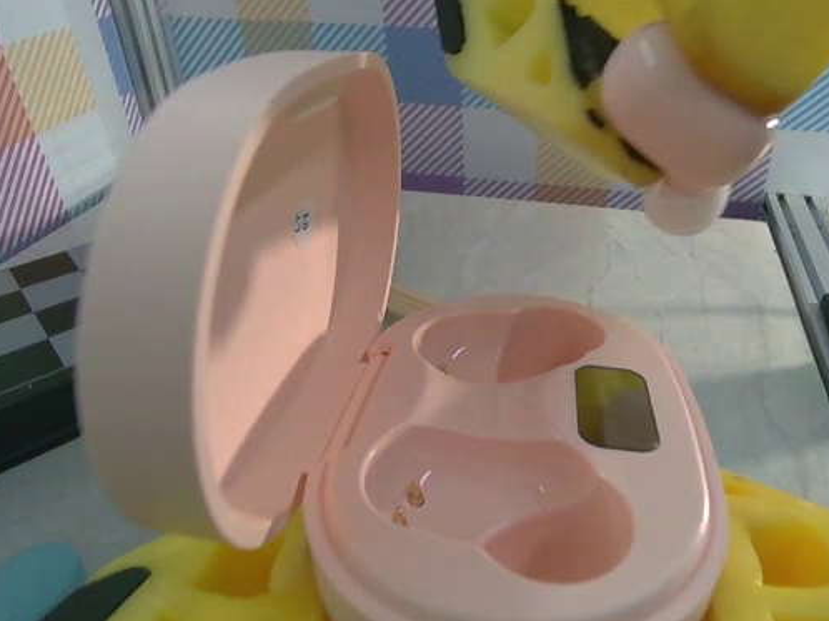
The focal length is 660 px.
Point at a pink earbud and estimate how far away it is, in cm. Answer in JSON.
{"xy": [703, 140], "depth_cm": 7.1}
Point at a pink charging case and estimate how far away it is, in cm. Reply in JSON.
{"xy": [496, 465], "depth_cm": 7.8}
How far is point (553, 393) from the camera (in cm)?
8.8
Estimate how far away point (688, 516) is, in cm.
6.8
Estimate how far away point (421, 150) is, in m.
0.80
